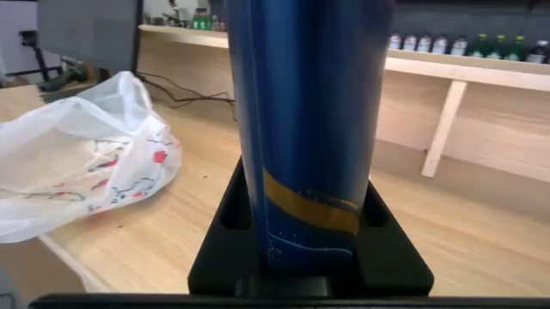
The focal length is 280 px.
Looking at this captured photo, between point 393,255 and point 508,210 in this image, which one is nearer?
point 393,255

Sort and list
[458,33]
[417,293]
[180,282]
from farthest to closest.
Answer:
[458,33] → [180,282] → [417,293]

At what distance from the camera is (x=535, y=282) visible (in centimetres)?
27.7

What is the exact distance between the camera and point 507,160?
44.5 cm

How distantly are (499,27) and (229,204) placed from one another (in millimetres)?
1925

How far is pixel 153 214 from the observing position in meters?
0.336

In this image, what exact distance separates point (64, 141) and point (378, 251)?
581mm

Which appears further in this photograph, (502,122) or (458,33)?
(458,33)

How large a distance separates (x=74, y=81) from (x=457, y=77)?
970 millimetres

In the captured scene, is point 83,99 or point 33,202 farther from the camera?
point 83,99

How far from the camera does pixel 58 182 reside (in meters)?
0.390

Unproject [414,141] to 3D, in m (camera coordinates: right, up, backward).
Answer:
(0.253, 0.026, -0.503)

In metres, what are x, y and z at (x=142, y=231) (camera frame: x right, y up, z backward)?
(-0.146, -0.084, -0.309)

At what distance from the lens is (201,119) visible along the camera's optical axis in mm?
614

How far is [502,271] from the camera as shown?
28.3 cm

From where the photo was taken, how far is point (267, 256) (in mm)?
68

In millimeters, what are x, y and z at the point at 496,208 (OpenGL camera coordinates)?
(289, -68, -363)

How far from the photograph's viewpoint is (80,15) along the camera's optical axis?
0.644 meters

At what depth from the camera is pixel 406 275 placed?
0.065 m

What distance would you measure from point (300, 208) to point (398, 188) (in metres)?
0.380

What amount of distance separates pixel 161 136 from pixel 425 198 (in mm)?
399

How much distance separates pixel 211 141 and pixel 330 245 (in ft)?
1.573

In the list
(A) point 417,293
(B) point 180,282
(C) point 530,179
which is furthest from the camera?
(C) point 530,179
